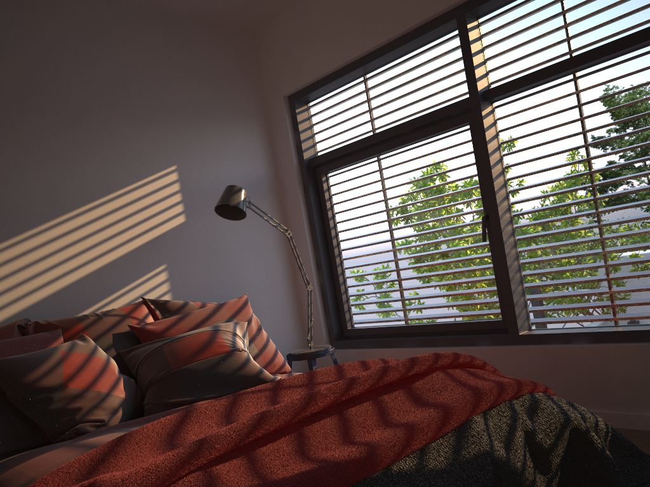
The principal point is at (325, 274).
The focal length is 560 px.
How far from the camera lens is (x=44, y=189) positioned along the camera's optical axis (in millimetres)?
3144

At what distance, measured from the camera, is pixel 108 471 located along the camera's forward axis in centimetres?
154

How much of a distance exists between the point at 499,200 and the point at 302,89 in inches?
69.5

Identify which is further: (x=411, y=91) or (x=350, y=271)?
(x=350, y=271)

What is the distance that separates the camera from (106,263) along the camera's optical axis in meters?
3.34

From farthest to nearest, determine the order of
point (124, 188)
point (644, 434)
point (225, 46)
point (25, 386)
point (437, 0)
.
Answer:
point (225, 46) > point (124, 188) > point (437, 0) > point (644, 434) > point (25, 386)

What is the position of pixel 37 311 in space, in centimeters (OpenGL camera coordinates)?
(-156, -20, -305)

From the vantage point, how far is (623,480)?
2.04 metres

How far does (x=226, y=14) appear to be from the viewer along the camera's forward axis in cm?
398

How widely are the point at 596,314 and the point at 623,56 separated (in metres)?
1.29

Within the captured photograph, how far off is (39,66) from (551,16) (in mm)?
2825

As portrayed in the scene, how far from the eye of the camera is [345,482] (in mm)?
1437

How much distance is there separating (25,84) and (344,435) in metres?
2.74

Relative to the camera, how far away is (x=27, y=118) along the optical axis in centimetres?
312

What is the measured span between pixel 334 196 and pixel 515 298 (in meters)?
1.60

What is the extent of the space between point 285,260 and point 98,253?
1.43 meters

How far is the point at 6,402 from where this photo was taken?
7.43ft

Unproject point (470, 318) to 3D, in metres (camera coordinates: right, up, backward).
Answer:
(0.91, -0.28, -3.50)

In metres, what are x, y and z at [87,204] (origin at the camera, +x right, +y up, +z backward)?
(-1.39, 0.41, -3.30)

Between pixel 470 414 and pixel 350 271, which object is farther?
pixel 350 271

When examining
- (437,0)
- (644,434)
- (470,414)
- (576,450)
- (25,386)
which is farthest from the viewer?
(437,0)

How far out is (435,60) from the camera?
3.45 metres

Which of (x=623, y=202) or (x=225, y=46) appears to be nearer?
(x=623, y=202)
